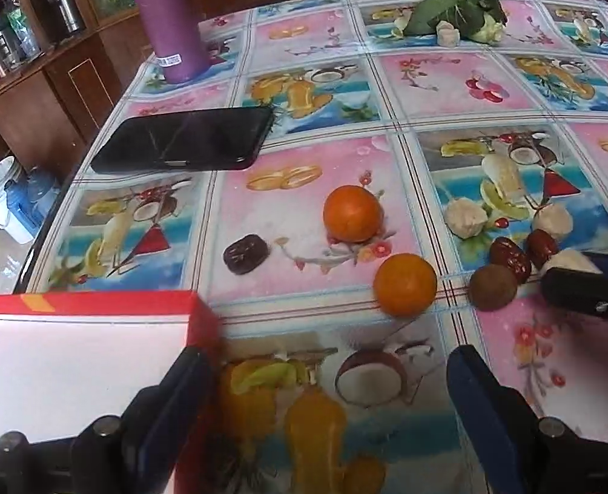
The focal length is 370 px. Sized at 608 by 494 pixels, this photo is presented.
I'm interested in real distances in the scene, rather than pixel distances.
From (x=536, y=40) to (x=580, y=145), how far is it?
0.792ft

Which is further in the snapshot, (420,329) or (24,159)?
(24,159)

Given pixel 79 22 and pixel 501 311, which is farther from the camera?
pixel 79 22

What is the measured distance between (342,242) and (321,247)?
0.043ft

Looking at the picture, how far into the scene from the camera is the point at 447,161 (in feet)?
0.806

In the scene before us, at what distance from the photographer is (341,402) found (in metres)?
0.163

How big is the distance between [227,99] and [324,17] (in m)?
0.215

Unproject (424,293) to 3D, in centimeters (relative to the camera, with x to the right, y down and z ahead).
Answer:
(5.7, 2.2, 16.9)

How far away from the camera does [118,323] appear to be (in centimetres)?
19.3

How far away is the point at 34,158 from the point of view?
1313 mm

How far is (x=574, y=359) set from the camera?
5.78 inches

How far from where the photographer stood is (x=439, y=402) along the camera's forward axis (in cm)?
15.3

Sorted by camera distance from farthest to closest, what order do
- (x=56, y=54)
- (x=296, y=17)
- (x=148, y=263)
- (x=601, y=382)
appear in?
(x=56, y=54) → (x=296, y=17) → (x=148, y=263) → (x=601, y=382)

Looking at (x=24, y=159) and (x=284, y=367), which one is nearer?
(x=284, y=367)

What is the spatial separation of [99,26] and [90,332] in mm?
1363

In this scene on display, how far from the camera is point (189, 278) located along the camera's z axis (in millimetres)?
226

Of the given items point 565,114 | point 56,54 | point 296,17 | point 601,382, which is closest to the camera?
point 601,382

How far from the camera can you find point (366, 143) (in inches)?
10.68

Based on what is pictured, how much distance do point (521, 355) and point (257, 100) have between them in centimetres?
31.4

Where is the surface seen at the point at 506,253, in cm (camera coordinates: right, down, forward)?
(10.6, 0.4, 17.6)

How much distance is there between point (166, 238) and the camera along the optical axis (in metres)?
0.252

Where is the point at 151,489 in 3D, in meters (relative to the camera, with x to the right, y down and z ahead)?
(-0.035, 0.053, 0.065)

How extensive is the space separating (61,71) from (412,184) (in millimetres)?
1407
